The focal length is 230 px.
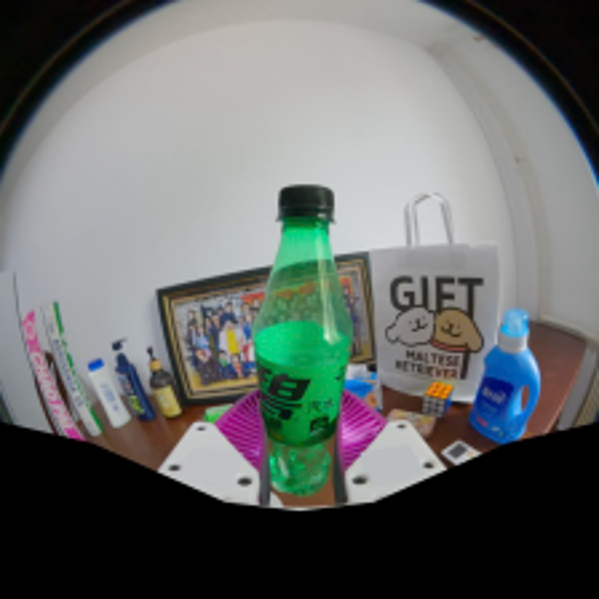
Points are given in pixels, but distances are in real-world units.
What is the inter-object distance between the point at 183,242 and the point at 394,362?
67.1 centimetres

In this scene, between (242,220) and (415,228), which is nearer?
(415,228)

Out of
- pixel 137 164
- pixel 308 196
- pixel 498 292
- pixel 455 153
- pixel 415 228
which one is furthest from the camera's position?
pixel 455 153

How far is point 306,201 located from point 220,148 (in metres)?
0.712

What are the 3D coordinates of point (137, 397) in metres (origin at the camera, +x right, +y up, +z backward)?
(-0.446, -0.271, -0.481)

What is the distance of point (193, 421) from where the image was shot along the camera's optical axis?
0.514 metres

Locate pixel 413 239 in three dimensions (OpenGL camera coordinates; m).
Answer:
(0.253, 0.132, -0.468)

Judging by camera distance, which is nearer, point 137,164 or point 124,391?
point 124,391

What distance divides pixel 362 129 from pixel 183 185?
0.639m

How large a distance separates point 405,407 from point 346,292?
356 millimetres

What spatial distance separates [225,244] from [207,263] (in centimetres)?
7.8

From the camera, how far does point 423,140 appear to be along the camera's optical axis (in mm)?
686

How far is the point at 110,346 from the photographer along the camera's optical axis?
614mm

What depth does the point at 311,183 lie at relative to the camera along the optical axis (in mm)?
657

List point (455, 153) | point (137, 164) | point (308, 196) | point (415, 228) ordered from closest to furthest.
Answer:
point (308, 196) < point (415, 228) < point (137, 164) < point (455, 153)

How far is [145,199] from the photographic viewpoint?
0.579 meters

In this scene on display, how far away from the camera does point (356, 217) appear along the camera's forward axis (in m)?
0.691

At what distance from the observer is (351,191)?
678 mm

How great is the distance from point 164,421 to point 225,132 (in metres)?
0.899

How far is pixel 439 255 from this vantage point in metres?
0.398

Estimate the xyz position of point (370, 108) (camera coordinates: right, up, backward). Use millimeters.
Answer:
(272, 735, -639)

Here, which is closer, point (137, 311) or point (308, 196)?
point (308, 196)

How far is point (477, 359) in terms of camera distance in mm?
362
